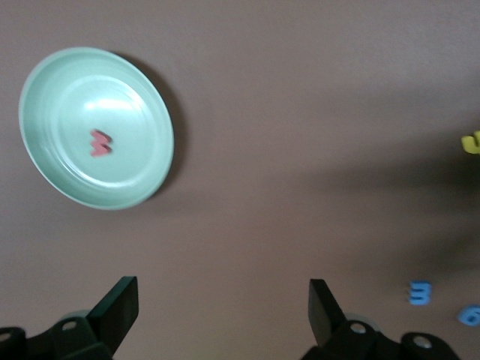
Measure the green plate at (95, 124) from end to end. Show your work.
True size: about 20.1 cm
Endpoints: (49, 57), (144, 200)
Apparent size = sqrt((144 - 49)^2 + (200 - 57)^2) = 172 px
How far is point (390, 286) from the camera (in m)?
0.425
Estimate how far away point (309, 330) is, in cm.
46.2
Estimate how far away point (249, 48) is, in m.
0.340
